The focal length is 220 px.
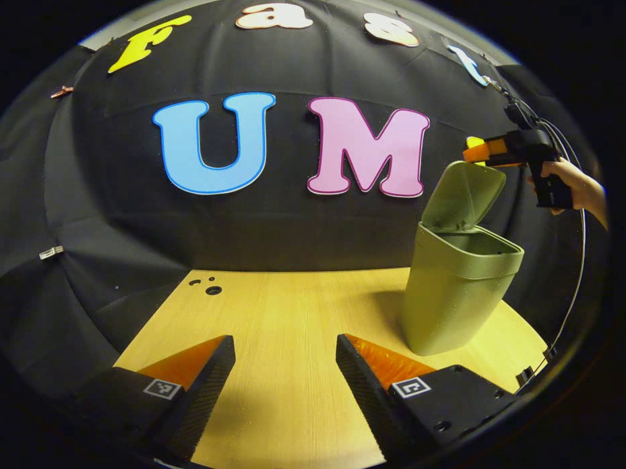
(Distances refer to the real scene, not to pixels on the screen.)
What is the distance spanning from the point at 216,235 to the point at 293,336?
38.5 cm

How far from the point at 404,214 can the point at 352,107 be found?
389mm

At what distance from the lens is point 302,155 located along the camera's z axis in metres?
0.499

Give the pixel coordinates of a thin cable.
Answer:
(583, 265)

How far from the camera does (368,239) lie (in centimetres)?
66.2

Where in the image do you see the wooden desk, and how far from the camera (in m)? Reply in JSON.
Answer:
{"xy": [279, 318], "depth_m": 0.505}

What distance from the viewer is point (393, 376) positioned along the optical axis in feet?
0.269

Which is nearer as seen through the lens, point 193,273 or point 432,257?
point 432,257

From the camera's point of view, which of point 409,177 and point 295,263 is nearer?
point 409,177

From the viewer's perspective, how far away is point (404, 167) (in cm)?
54.7

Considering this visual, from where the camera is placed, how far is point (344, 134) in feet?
1.581

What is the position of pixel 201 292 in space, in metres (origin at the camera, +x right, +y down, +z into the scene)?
(-0.340, 0.204, 0.581)

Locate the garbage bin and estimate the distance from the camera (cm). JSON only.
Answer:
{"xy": [458, 291], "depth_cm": 29.6}

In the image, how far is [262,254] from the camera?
646 millimetres

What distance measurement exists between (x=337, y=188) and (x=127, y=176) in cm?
59.7

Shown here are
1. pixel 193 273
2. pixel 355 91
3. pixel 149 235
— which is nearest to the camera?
pixel 355 91

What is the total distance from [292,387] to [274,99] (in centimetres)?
69.8

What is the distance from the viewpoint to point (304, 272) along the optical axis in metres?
0.742

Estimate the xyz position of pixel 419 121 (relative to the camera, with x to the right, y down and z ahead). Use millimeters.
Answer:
(319, -366, 485)

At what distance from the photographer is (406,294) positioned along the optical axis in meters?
0.471
